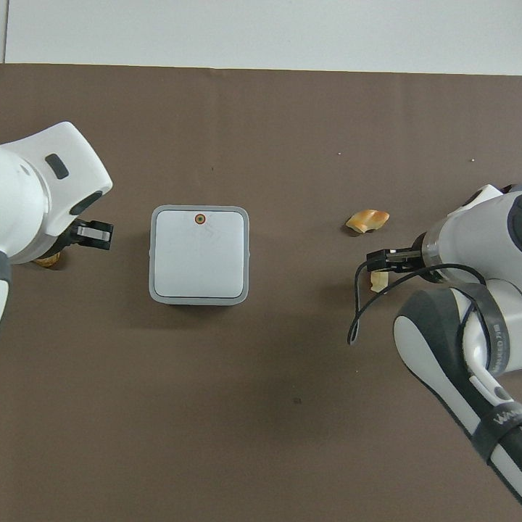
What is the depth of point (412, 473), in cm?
82.9
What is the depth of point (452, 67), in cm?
93.6
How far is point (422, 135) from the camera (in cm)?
91.7
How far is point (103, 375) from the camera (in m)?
0.851
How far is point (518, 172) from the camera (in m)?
0.900
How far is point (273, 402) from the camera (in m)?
0.850
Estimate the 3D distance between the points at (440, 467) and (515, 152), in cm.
57.8
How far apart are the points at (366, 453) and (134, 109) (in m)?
0.734
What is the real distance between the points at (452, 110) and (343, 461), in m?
0.664
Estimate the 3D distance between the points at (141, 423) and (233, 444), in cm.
16.0
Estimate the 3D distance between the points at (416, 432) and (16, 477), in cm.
67.5
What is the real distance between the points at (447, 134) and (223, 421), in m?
0.661
